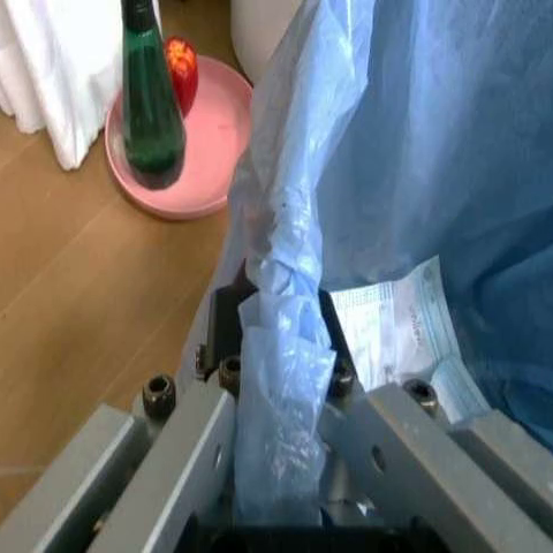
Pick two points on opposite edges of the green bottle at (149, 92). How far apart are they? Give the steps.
True span ~ 5.5 cm
Edges: (123, 94), (174, 92)
Span in pixels = sqrt((174 - 123)**2 + (94 - 92)**2) = 51 px
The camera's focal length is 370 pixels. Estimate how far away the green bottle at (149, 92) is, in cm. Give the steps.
Distance = focal length * true span / span in pixels = 370 * 5.5 / 51 = 39.9 cm
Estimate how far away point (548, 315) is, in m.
0.206
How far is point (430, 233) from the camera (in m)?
0.227
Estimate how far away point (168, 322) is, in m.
0.424
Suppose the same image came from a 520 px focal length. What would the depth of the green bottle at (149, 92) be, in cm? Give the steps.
Distance = focal length * true span / span in pixels = 520 * 5.5 / 51 = 56.1 cm
